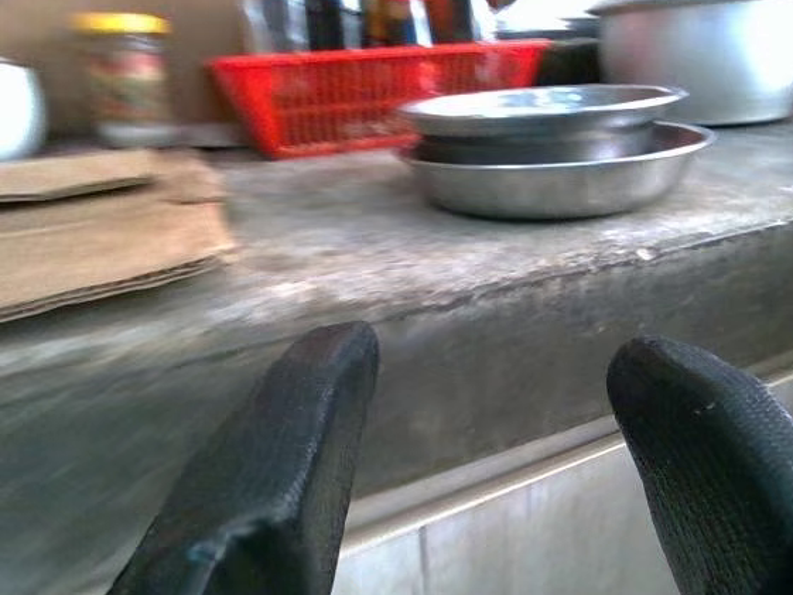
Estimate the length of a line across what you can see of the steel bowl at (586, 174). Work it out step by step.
Actual span ≈ 12.7 cm
Opposite edges: (426, 194), (689, 162)
Apparent span = sqrt((689 - 426)^2 + (194 - 162)^2) = 265 px
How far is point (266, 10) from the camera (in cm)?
46.5
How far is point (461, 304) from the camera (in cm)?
20.3
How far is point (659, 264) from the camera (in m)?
0.235
